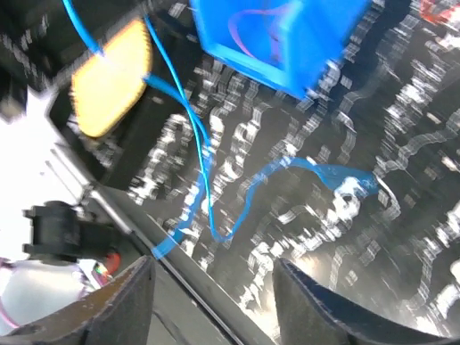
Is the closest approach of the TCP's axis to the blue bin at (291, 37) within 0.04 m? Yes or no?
No.
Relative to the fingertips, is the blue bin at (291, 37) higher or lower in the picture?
Higher.
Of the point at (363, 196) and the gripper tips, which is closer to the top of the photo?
The point at (363, 196).
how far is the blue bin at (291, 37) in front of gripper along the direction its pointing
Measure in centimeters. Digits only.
26.0
